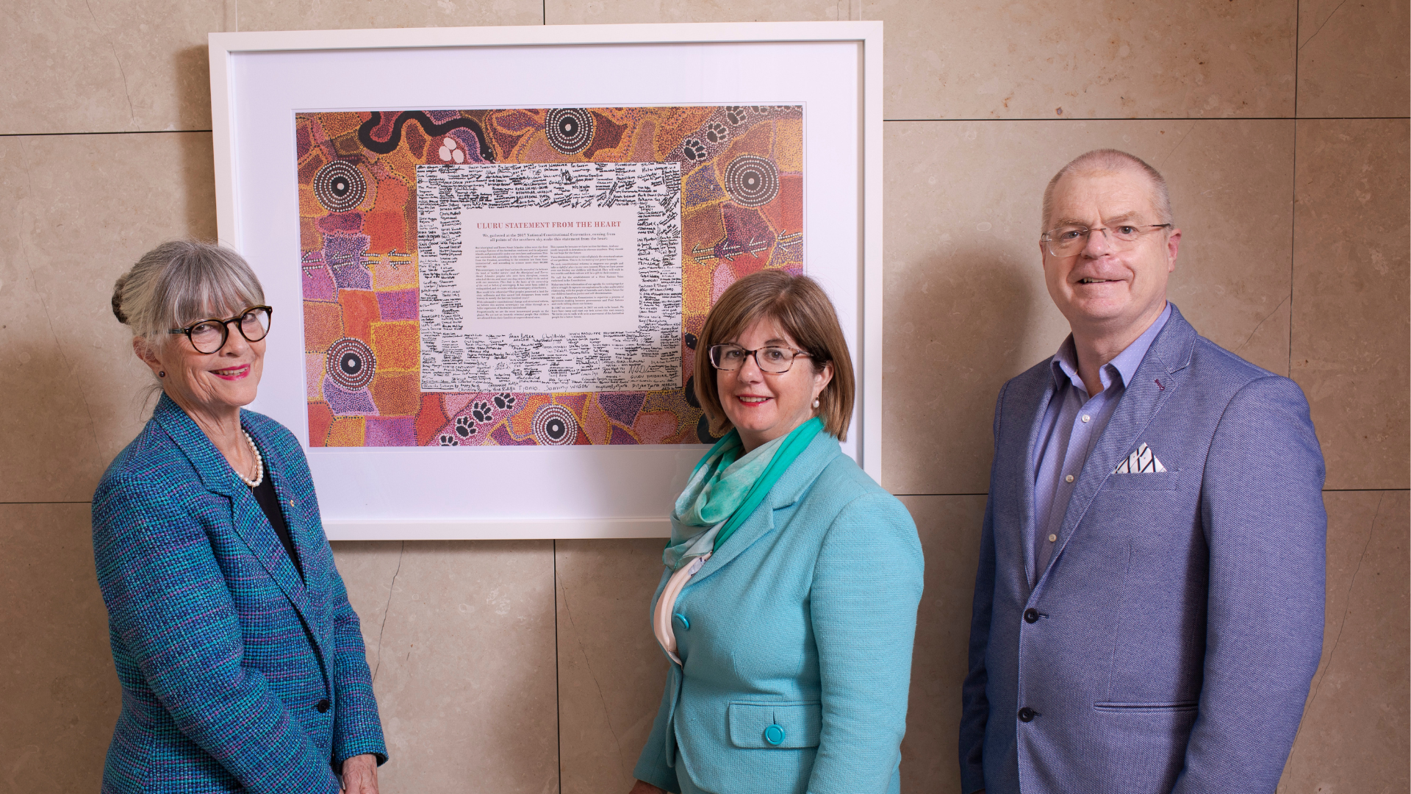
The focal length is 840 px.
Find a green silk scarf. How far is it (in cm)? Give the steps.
Position in the image: (728, 490)
Edges: (662, 557), (817, 417)
Span in pixels = √((817 − 662)² + (557 − 417)²) = 209 px
Physical span ≈ 23.3 cm
Depth = focal length × physical span / span in pixels = 840 × 23.3 / 209 = 93.6 cm
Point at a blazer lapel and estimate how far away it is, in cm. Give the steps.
Position in the image: (1130, 417)
Edges: (1049, 567), (1187, 324)
Span in pixels = √((1187 − 1049)² + (567 − 324)²) = 279 px
Physical span ≈ 29.6 cm
Depth = focal length × physical span / span in pixels = 840 × 29.6 / 279 = 89.1 cm
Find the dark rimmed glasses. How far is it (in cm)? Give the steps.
Position in the image: (1081, 234)
Edges: (1043, 240), (1170, 226)
Span in pixels = √((1170 − 1043)² + (240 − 226)²) = 128 px
Physical span ≈ 14.0 cm
Depth = focal length × physical span / span in pixels = 840 × 14.0 / 128 = 91.9 cm
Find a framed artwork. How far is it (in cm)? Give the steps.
Position in the image: (532, 249)
Edges: (278, 317), (877, 170)
Span in pixels = √((877 − 278)² + (317 − 170)²) = 617 px
Physical span ≈ 83.1 cm
Depth = focal length × physical span / span in pixels = 840 × 83.1 / 617 = 113.1 cm
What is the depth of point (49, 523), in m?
1.18
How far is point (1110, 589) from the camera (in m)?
0.88
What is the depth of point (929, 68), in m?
1.13
